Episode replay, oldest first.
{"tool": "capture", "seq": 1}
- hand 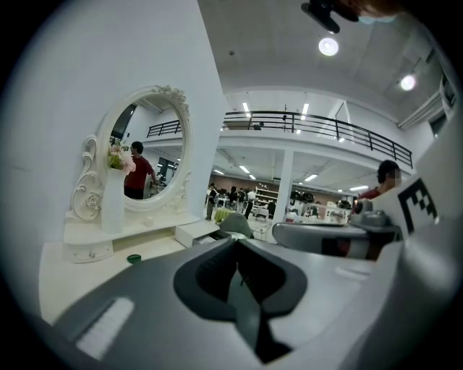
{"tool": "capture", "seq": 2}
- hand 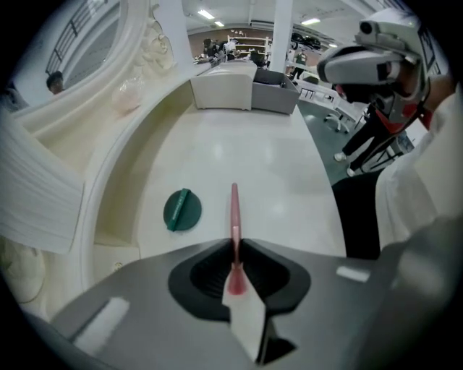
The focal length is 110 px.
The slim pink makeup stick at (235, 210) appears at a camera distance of 12.4 cm.
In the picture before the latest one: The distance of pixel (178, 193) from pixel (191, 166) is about 23.9 cm.
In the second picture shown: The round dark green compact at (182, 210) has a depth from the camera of 13.5 cm.
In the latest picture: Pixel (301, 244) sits 11.8 cm from the camera.
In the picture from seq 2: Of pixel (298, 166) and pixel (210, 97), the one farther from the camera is pixel (210, 97).
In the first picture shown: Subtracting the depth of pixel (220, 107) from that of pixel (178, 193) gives -35.6 cm.
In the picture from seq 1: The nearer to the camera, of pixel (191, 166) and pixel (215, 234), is pixel (215, 234).
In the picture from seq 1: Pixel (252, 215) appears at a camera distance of 548.2 cm.
